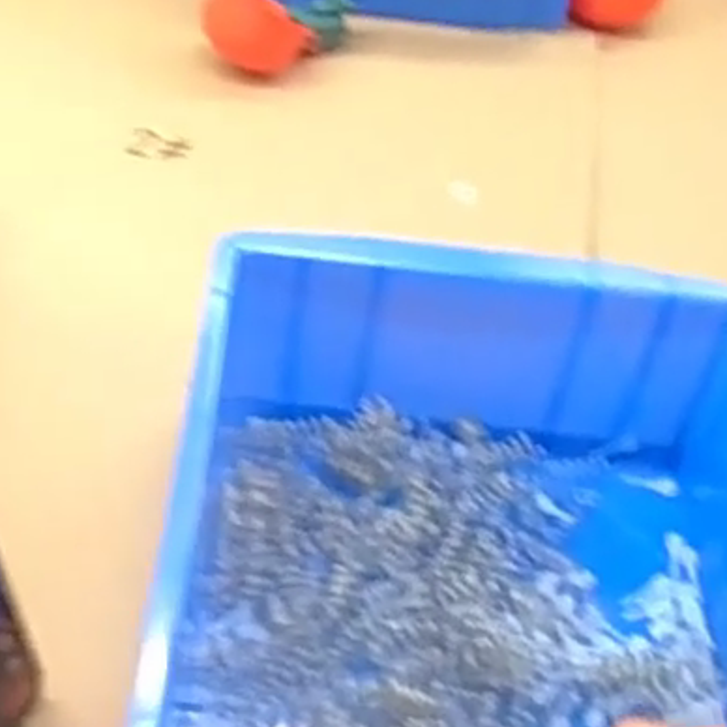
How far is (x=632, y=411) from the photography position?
1.703 ft

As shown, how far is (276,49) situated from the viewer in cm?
71.8

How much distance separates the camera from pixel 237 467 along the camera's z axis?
479 mm

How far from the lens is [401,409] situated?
51.3 cm

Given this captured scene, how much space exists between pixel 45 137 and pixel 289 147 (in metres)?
0.133

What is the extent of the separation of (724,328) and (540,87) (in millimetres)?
291

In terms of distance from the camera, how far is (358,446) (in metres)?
0.474

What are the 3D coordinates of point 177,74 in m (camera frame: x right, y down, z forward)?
(-0.111, -0.172, 0.716)

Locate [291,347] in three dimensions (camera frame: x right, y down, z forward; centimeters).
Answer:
(-3.0, -0.7, 49.7)

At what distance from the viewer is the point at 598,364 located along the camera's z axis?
502 millimetres

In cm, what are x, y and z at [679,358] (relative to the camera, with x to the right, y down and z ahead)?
(12.2, -0.3, 49.7)

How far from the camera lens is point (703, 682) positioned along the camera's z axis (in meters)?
0.440

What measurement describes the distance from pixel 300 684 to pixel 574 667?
9.5 centimetres

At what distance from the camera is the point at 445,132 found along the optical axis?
2.270 feet

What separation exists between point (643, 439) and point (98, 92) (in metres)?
0.365

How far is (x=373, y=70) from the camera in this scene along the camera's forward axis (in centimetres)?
73.4

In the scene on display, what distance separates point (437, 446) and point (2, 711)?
0.192 metres
